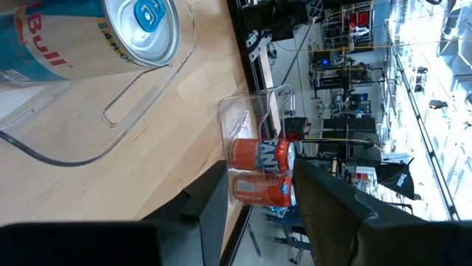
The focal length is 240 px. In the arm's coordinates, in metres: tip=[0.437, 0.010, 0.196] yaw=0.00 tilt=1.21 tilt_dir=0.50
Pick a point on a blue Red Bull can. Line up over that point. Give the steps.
Blue Red Bull can: at (71, 40)
Where the gripper would land: (16, 166)
Error right in the image ≈ -0.031 m (as if seen from straight overhead; perspective puts the point's pixel right of the landing spot)
Error up in the image ≈ 0.068 m
Image right, in the arm's axes = (cos(yaw), sin(yaw)) = (cos(0.00), sin(0.00)) = (1.000, 0.000)
Image up, in the arm's axes = (-sin(yaw), cos(yaw)) = (0.000, 1.000)
Move = error right * image right + error up * image up = -0.031 * (1.000, 0.000) + 0.068 * (0.000, 1.000) = (-0.031, 0.068) m
Target = tip + move = (0.437, 0.010) + (-0.031, 0.068) = (0.406, 0.078) m
Length of the move = sqrt((-0.031)^2 + 0.068^2) = 0.075 m
Lined up before the move (within 0.02 m)? 0.075 >= 0.02, so no
